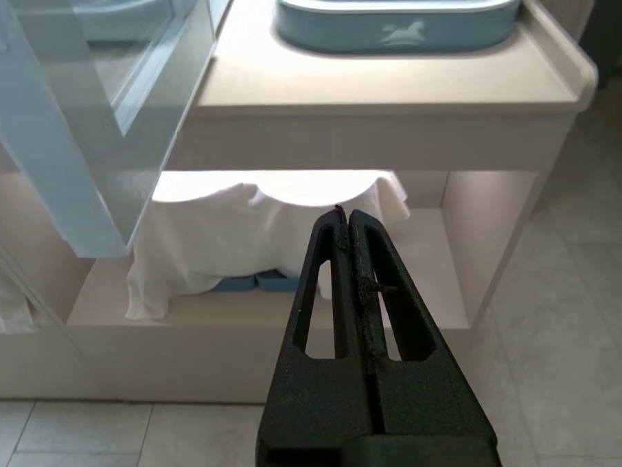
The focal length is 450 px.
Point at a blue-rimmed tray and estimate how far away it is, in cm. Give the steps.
Position in the image: (394, 24)
Edge pixels: (274, 27), (514, 27)
Apparent span = 514 − 274 = 240 px
True span ≈ 32.3 cm
Depth = focal length × true span / apparent span = 450 × 32.3 / 240 = 60.6 cm
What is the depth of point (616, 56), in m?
2.152
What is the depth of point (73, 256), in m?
0.921
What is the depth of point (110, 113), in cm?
30.2
